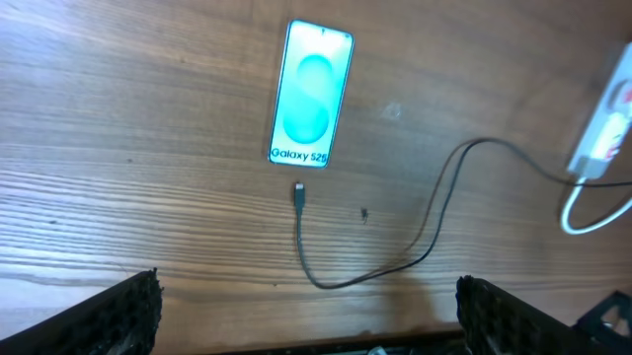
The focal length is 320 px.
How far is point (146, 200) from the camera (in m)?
0.327
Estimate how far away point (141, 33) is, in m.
0.278
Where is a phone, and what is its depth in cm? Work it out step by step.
Location: (319, 45)
Edge pixels: (298, 165), (322, 27)
Size in the image = √((322 − 298)² + (165 − 27)²) = 140 px
Actual size ≈ 14.4 cm
Depth = focal length × actual size / size in the image = 320 × 14.4 / 140 = 32.9 cm
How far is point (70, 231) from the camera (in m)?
0.314
